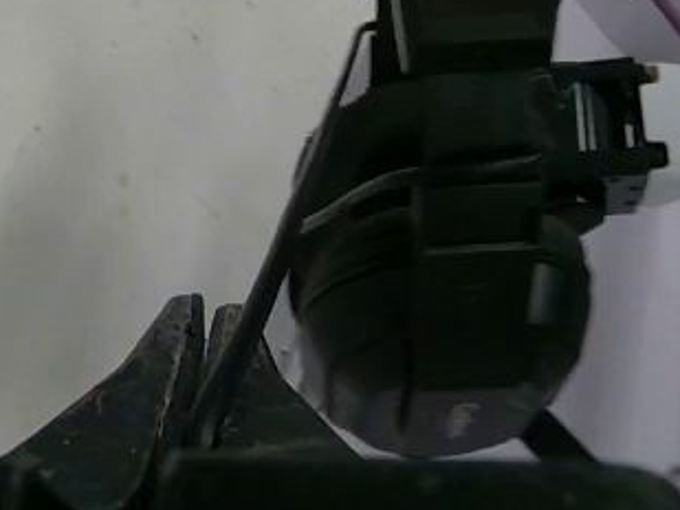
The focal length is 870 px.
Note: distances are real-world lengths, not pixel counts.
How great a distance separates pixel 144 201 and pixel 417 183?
0.219 metres

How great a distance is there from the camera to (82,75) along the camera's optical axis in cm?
40.7

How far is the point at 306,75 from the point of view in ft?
1.701

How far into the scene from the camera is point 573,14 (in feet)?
2.502

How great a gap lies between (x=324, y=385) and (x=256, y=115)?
24.5 centimetres

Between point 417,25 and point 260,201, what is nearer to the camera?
point 417,25

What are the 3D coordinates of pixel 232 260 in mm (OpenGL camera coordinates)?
(-57, -3, -449)

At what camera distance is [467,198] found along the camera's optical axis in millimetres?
226

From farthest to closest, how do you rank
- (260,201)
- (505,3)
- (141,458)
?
(260,201) > (505,3) > (141,458)

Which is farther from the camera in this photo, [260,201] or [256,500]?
[260,201]

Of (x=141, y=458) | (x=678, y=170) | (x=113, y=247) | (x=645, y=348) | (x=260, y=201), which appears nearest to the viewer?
(x=141, y=458)

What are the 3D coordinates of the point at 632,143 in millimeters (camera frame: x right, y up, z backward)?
(143, 55, -441)

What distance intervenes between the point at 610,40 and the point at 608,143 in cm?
39.7

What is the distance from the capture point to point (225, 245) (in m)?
0.448

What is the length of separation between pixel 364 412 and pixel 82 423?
0.614ft

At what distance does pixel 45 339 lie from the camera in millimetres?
366

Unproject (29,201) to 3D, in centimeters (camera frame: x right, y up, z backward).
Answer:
(-13.9, 2.4, -37.4)

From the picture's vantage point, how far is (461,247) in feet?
0.755

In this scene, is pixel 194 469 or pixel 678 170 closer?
pixel 194 469

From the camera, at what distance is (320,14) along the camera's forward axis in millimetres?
539

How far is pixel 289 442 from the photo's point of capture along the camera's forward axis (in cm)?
8.5

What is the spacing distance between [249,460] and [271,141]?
0.458m

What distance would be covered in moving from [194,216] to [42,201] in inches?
3.30
